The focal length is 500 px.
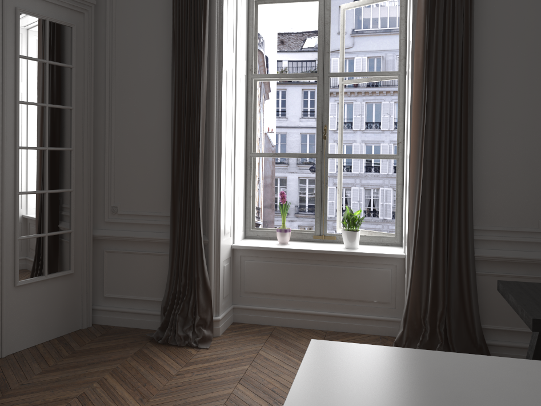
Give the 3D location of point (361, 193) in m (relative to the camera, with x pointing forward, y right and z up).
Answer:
(7.38, 1.33, 0.14)

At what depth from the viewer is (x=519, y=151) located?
11.8 ft

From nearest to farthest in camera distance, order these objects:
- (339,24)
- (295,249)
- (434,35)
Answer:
(434,35) < (295,249) < (339,24)

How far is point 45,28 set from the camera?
12.5ft

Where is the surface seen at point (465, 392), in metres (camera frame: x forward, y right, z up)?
(1.59, 0.60, -0.58)

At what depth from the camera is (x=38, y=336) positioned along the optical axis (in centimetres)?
397

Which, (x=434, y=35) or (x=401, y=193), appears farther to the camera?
(x=401, y=193)

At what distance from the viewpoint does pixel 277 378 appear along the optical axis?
344 centimetres

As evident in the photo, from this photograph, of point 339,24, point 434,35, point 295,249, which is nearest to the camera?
point 434,35

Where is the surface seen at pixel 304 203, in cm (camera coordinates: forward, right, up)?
(755, 50, 0)

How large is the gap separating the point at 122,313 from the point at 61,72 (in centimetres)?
206

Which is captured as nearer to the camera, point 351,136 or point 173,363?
point 173,363

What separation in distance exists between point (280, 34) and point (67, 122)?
13.8 ft

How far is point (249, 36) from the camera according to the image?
4.64 meters

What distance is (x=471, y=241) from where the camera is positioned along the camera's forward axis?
365 cm

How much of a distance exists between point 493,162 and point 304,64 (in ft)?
14.0

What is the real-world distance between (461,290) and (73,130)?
3.23 metres

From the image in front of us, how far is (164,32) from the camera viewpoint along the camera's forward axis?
4.13 metres

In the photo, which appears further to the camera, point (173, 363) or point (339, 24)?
point (339, 24)

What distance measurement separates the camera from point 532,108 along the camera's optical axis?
3555 millimetres

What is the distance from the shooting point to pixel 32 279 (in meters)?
3.87

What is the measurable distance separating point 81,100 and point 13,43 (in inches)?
27.5

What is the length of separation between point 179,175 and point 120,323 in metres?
1.40
